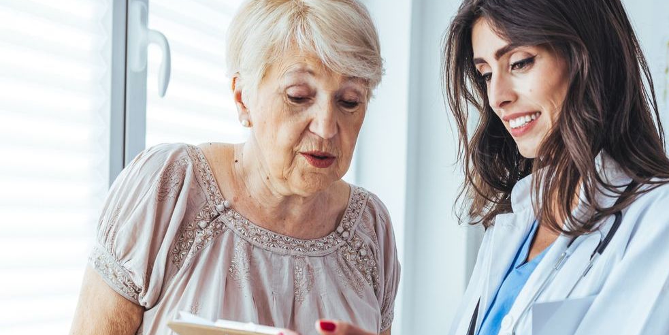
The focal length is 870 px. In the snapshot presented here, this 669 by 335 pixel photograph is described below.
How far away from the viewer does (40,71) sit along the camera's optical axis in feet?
5.63

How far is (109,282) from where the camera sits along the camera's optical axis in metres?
1.26

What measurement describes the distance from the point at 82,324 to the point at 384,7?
2230mm

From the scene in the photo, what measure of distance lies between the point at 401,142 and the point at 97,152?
59.5 inches

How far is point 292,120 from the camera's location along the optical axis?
1.32 m

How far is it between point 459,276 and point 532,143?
200cm

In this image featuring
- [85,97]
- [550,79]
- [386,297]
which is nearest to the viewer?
[550,79]

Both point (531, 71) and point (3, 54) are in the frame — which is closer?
point (531, 71)

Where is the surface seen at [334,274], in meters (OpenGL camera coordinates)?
(0.00, -0.18, -1.42)

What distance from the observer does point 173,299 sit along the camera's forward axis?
4.21ft

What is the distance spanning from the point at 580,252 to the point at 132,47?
44.8 inches

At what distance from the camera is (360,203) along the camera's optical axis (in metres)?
1.53

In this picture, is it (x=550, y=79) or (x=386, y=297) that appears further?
(x=386, y=297)

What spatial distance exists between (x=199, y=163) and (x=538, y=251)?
0.54m

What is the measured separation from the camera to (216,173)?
54.1 inches

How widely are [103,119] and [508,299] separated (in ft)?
3.27

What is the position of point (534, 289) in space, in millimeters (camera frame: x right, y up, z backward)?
(276, -168, -1182)

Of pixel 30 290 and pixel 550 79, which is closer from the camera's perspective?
pixel 550 79

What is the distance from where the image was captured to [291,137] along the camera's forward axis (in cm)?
132

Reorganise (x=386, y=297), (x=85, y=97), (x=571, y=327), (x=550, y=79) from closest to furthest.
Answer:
(x=571, y=327), (x=550, y=79), (x=386, y=297), (x=85, y=97)

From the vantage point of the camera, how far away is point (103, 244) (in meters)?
1.27

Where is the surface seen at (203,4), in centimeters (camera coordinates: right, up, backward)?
(-32, 40, -222)

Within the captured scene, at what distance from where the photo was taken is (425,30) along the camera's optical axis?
131 inches
